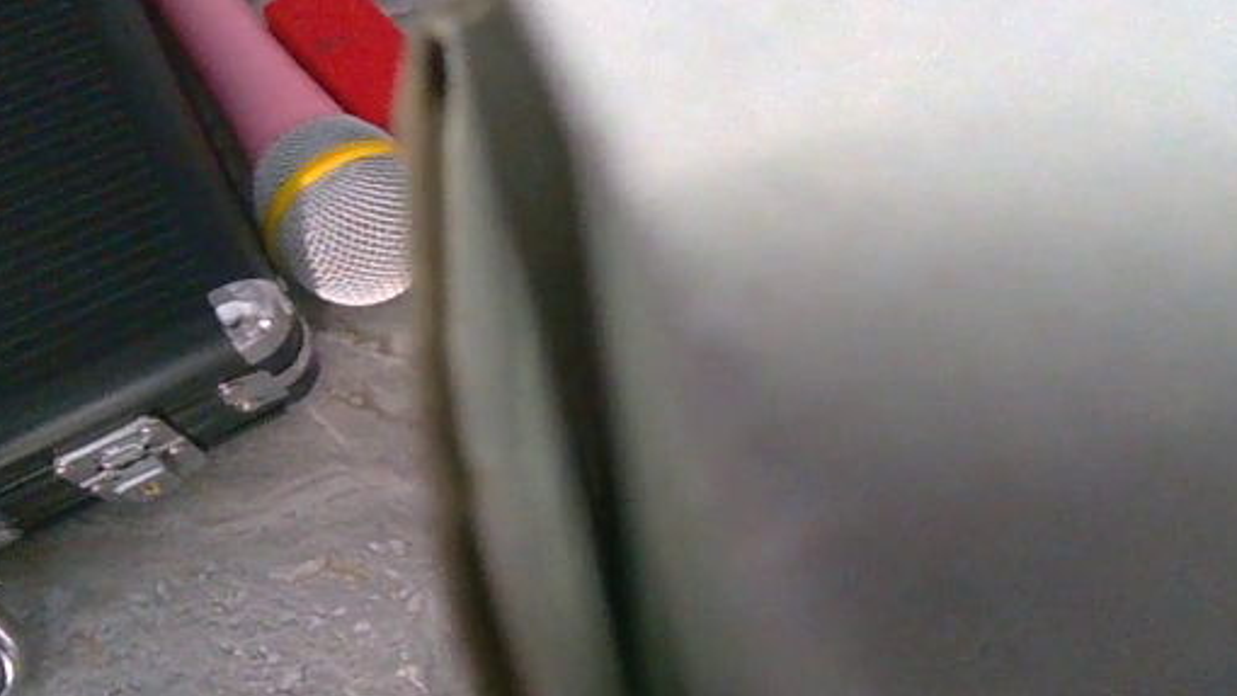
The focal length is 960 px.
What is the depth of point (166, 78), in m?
0.256
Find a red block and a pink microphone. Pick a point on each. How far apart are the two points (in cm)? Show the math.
Red block: pixel (343, 35), depth ≈ 30.4 cm
Pink microphone: pixel (318, 178), depth ≈ 26.0 cm
Difference in the image plane ≈ 5.4 cm
Depth difference = 30.4 − 26.0 = 4.4 cm
Straight-line distance = √(difference in the image plane² + depth difference²) = √(5.4² + 4.4²) = 7.0 cm
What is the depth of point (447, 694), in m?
0.263
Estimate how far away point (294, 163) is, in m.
0.264
